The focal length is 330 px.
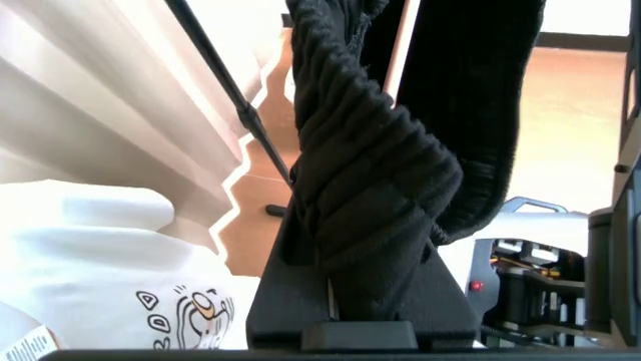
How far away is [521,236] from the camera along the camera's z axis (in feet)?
3.056

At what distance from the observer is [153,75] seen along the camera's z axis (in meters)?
0.796

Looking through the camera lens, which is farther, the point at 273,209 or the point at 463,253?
the point at 273,209

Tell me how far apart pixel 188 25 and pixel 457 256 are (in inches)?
35.99

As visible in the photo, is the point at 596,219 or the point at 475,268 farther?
the point at 475,268

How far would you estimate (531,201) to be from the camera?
1.008 m

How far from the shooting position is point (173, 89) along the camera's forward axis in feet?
2.867

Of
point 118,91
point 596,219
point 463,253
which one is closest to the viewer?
point 596,219

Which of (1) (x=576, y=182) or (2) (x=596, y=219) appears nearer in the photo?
(2) (x=596, y=219)

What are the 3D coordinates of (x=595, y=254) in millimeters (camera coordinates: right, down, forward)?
(373, 100, 435)

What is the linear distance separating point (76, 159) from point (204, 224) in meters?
0.584

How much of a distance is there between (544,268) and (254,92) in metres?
1.121

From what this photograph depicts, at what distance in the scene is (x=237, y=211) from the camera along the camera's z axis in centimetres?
136.0

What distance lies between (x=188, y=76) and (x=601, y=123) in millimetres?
1534

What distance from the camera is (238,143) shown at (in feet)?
4.139

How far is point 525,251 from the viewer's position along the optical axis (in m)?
0.957

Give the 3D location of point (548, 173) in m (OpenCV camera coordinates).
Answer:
(0.882, -0.023, 1.241)

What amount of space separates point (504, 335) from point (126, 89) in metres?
1.162

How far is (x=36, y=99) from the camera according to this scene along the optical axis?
575 mm

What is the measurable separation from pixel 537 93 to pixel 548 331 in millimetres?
988

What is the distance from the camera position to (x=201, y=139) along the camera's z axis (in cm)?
105.2

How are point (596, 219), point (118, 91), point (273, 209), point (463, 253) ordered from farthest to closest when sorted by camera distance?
point (273, 209) > point (463, 253) > point (118, 91) > point (596, 219)

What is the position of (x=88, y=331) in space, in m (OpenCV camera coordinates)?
(-0.254, 0.167, 0.354)
